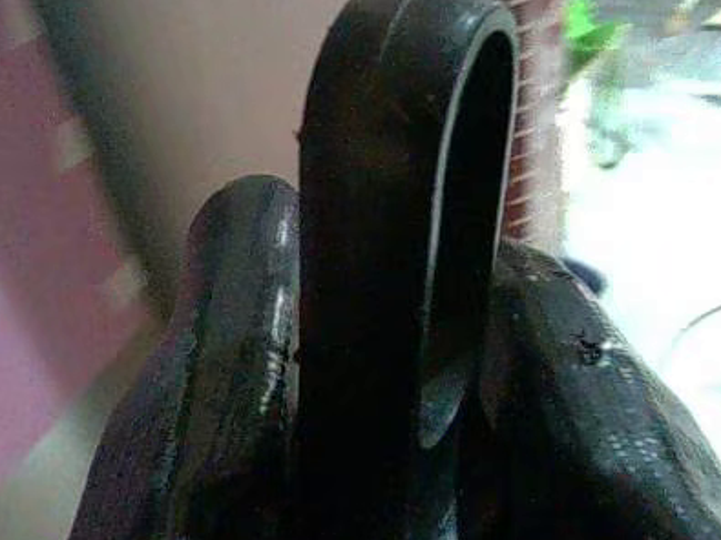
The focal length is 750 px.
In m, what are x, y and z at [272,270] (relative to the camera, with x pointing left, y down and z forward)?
(0.008, 0.000, 0.071)

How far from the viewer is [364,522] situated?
66 mm

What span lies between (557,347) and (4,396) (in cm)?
57.1

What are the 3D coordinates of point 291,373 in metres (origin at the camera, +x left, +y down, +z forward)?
(0.006, 0.009, 0.065)

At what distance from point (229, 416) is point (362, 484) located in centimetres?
1.3

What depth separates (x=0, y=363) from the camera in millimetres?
545

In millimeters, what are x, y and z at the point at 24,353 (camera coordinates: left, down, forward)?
(259, 64, 567)

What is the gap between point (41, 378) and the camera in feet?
1.921

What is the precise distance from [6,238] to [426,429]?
0.539 meters

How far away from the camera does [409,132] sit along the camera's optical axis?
2.24 inches

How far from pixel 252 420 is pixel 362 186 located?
0.067ft

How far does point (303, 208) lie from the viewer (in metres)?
0.060

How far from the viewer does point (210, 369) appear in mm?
63

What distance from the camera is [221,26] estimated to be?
0.592m

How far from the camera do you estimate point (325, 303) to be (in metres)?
0.060

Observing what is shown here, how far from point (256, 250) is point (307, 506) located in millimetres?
24

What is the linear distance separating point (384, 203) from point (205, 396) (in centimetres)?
2.1

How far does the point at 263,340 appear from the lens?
0.065 metres
